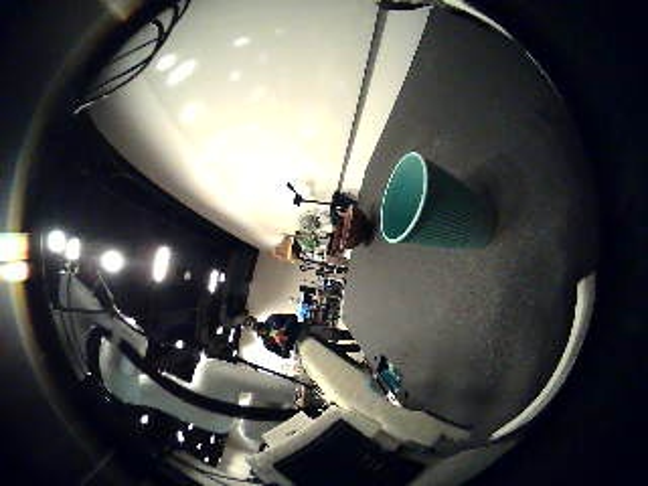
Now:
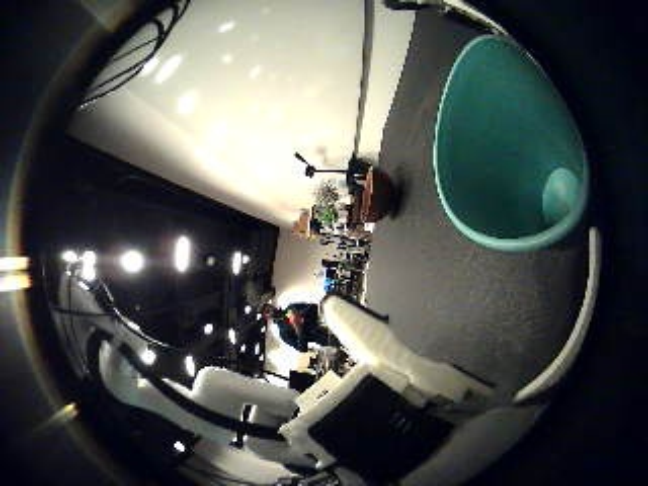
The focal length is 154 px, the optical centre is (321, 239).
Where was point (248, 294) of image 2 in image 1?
[221, 314]
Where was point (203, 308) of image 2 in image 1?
[175, 323]
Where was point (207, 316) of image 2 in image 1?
[179, 332]
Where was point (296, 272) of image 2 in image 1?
[273, 296]
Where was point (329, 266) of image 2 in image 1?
[306, 292]
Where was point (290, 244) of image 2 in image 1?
[269, 267]
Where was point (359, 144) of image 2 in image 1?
[344, 181]
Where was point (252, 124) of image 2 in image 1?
[252, 151]
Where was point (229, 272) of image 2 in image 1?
[205, 289]
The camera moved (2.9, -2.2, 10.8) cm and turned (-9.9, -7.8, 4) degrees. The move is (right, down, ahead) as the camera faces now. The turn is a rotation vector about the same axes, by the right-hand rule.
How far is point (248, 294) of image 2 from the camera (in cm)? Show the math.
Same point in image 1: (221, 314)
Lens distortion: too large to triangulate
Depth ~ 509.9 cm
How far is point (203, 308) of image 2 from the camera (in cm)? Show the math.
Same point in image 1: (175, 323)
Lens distortion: too large to triangulate
Depth ~ 306.9 cm
